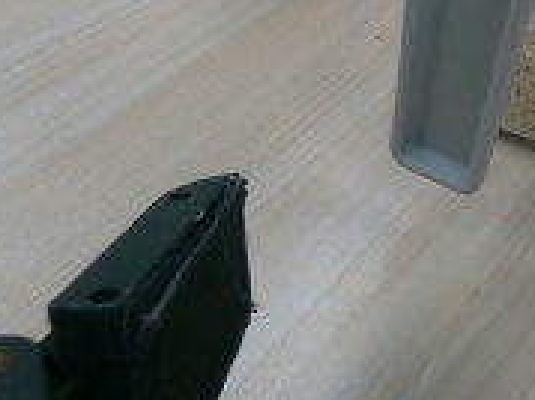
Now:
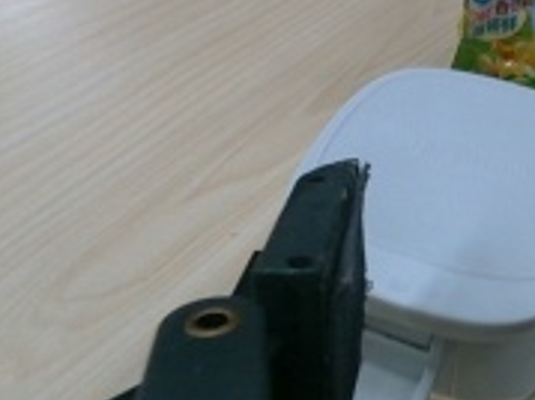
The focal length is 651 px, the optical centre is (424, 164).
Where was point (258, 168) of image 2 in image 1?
out of view
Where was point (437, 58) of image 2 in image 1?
out of view
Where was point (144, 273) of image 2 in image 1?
out of view
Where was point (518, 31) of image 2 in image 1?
out of view
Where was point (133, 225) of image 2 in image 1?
out of view
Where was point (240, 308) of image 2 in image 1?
on the gripper
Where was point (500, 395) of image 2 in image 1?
out of view
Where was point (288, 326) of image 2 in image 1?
on the gripper
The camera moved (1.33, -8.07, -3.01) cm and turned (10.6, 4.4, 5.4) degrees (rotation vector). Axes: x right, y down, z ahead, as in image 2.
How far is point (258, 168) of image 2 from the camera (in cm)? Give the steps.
Same point in image 1: out of view, so can't triangulate
Estimated depth: about 32.4 cm
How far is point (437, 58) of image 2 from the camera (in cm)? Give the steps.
Same point in image 1: out of view, so can't triangulate
Estimated depth: about 41.7 cm
